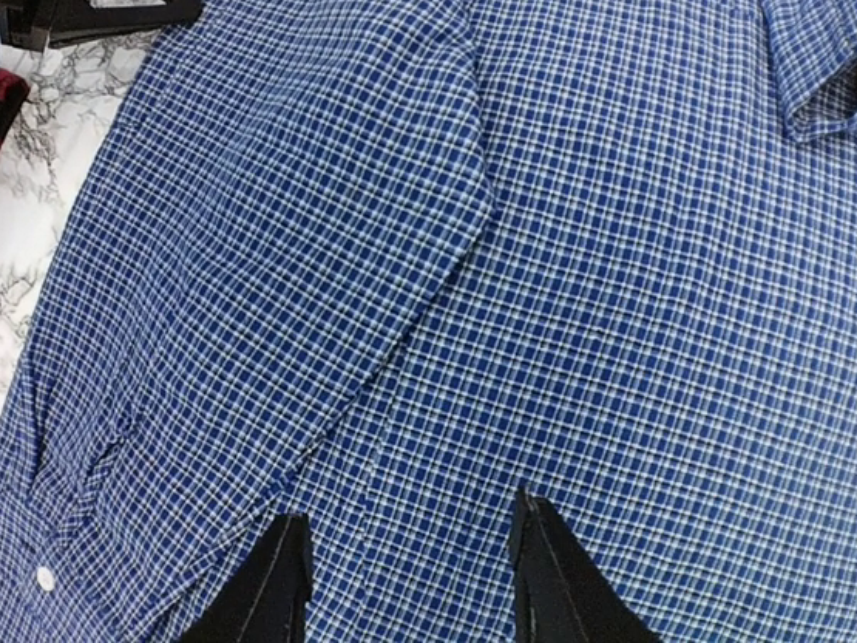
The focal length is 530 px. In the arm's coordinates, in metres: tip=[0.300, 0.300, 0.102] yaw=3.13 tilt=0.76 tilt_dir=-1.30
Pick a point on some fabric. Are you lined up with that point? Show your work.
Fabric: pixel (491, 198)
Going straight down, the gripper lands at: (460, 480)
Error right in the picture ~ 0.017 m
Error up in the picture ~ 0.098 m
Picture right, in the arm's axes = (cos(yaw), sin(yaw)) = (cos(3.13), sin(3.13)) = (-1.000, 0.012)
Picture up, in the arm's axes = (-sin(yaw), cos(yaw)) = (-0.012, -1.000)
Move = error right * picture right + error up * picture up = 0.017 * (-1.000, 0.012) + 0.098 * (-0.012, -1.000) = (-0.018, -0.098) m
New position = tip + move = (0.300, 0.300) + (-0.018, -0.098) = (0.282, 0.202) m
Distance to move = sqrt((-0.018)**2 + (-0.098)**2) = 0.100 m
Lined up (within 0.02 m)? 0.100 >= 0.02, so no
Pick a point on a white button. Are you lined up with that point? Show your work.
White button: pixel (45, 580)
Going straight down, the gripper lands at: (460, 480)
Error right in the picture ~ -0.198 m
Error up in the picture ~ -0.070 m
Picture right, in the arm's axes = (cos(yaw), sin(yaw)) = (cos(3.13), sin(3.13)) = (-1.000, 0.012)
Picture up, in the arm's axes = (-sin(yaw), cos(yaw)) = (-0.012, -1.000)
Move = error right * picture right + error up * picture up = -0.198 * (-1.000, 0.012) + (-0.070) * (-0.012, -1.000) = (0.199, 0.068) m
New position = tip + move = (0.300, 0.300) + (0.199, 0.068) = (0.499, 0.368) m
Distance to move = sqrt(0.199**2 + 0.068**2) = 0.210 m
Lined up (within 0.02 m)? 0.210 >= 0.02, so no
